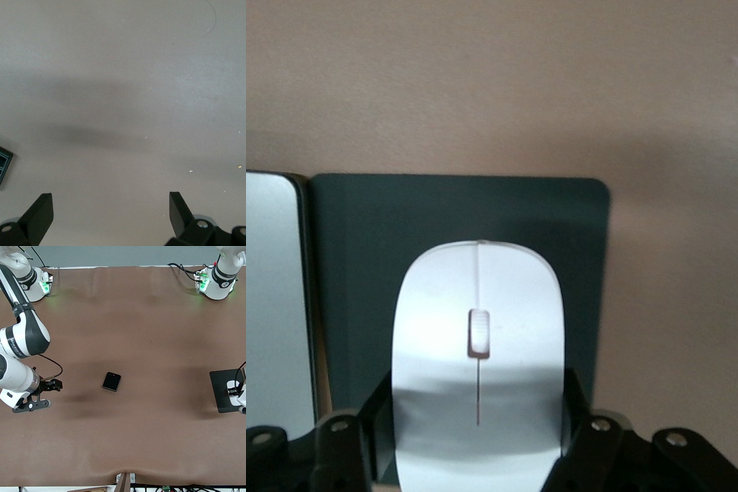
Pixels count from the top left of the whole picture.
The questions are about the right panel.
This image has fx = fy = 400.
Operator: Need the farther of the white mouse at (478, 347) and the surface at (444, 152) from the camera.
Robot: the surface at (444, 152)
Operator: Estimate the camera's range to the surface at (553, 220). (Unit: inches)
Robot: 8.2 in
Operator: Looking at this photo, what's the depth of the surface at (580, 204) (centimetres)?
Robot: 20.6 cm
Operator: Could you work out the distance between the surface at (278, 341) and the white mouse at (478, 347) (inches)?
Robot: 6.2 in
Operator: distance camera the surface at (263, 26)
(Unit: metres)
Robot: 0.198 m
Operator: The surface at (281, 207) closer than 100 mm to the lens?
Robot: no
